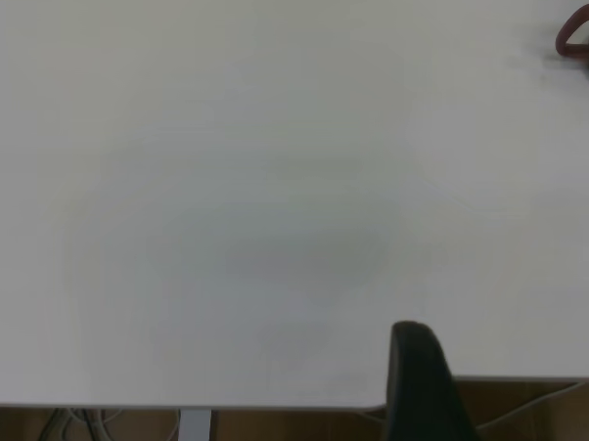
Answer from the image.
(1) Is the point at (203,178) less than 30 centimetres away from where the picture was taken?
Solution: No.
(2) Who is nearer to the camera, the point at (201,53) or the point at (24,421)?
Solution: The point at (201,53).
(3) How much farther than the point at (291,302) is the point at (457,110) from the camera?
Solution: 8.0 centimetres.
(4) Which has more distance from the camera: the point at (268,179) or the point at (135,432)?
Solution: The point at (135,432).
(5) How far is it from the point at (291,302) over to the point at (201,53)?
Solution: 28.3 centimetres.
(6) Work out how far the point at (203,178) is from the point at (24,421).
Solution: 91.0 centimetres.
